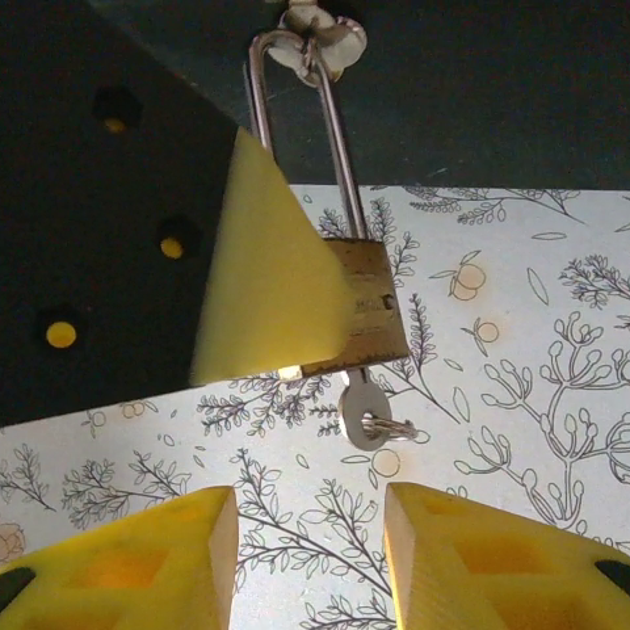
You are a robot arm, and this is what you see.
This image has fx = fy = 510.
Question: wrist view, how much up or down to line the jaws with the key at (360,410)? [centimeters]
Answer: Looks like 1.1 centimeters up.

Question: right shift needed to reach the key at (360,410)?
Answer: yes

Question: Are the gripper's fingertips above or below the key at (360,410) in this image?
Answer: The gripper's fingertips appear below the key at (360,410) in the image.

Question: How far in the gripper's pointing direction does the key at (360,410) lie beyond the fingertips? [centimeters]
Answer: About 1.5 centimeters.

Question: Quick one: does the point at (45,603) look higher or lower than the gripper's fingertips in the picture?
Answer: In the picture, the point at (45,603) appears lower than the gripper's fingertips.

